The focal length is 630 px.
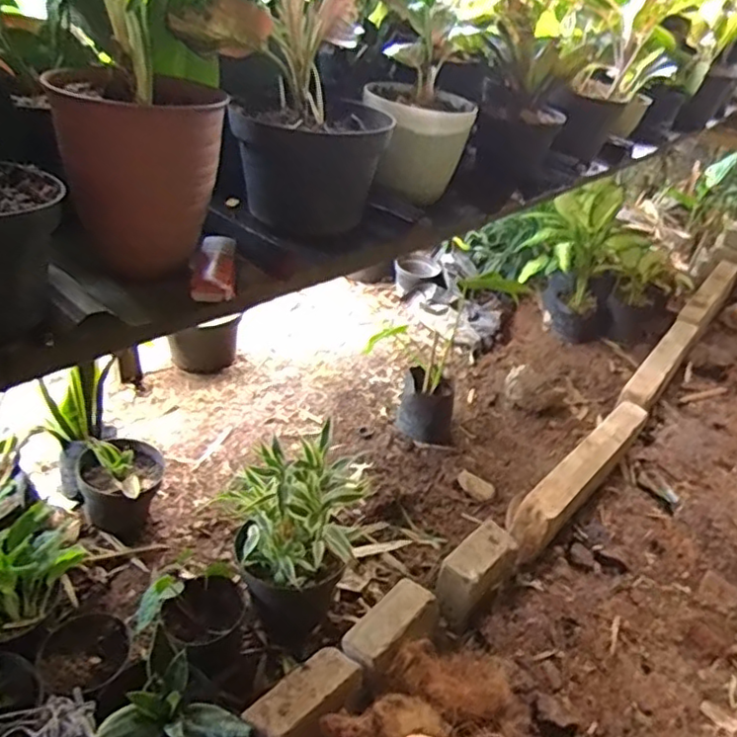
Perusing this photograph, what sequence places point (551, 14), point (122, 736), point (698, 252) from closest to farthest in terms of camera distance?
point (122, 736) → point (551, 14) → point (698, 252)

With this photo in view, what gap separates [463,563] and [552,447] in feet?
2.147

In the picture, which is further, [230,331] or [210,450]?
[230,331]

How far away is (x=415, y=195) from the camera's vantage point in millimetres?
1037

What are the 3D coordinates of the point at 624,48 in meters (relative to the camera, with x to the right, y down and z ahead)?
(0.544, -0.678, 1.331)

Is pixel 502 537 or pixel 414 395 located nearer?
pixel 502 537

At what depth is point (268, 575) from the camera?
1126 mm

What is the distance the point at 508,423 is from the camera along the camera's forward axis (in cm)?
179.2

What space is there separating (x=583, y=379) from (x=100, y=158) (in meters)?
1.759

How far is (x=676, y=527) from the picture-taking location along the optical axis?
1473mm

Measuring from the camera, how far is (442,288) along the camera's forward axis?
221.9 centimetres

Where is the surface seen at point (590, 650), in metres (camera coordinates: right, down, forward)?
(0.421, 0.535, 1.189)

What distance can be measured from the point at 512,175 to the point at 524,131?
8.6cm

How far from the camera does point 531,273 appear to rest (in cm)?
216.0

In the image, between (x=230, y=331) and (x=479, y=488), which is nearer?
(x=479, y=488)

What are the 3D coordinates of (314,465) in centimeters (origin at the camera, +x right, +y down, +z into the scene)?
(-9.3, 16.8, 108.1)

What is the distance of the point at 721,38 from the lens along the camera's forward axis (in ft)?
5.656

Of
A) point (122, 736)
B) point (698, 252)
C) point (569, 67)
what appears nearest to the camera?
point (122, 736)

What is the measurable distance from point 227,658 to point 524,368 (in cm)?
113.8

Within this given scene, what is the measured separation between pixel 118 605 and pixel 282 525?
0.374 meters

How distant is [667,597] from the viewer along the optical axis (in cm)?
131.3

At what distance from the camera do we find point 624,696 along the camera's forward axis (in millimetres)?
1123

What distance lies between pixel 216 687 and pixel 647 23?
1504mm
